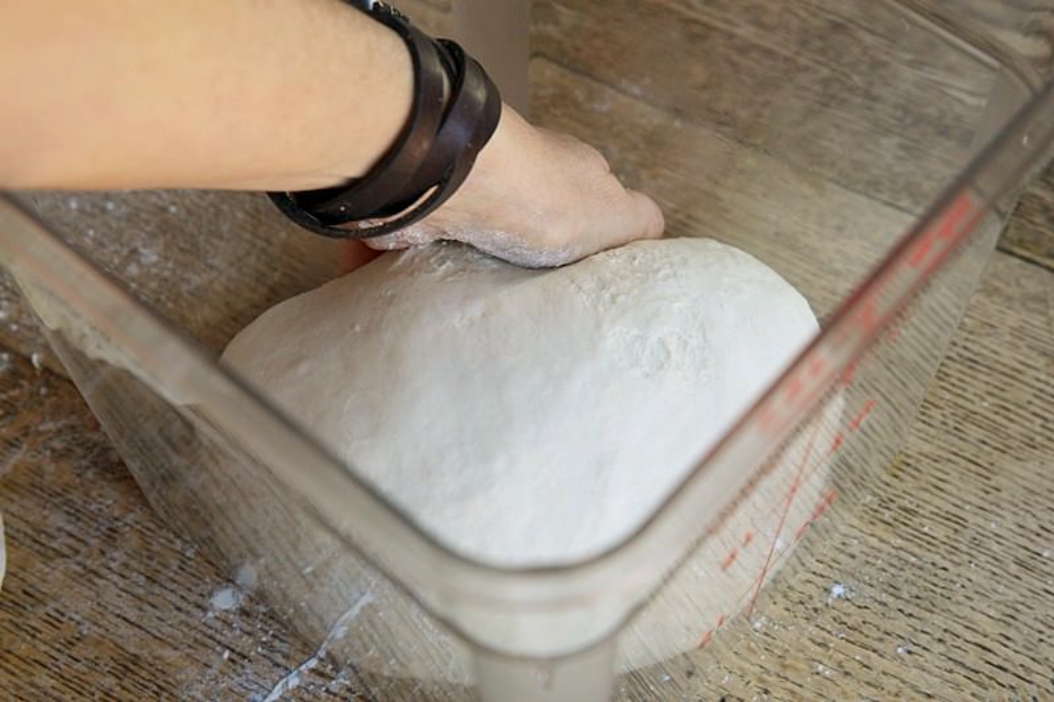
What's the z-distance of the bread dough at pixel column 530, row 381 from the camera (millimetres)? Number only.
704
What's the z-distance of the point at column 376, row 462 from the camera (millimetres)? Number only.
697
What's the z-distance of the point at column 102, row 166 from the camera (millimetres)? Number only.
571
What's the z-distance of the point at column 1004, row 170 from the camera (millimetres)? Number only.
626
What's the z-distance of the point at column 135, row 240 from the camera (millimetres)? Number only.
863
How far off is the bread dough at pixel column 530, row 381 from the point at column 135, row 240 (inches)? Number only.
9.8
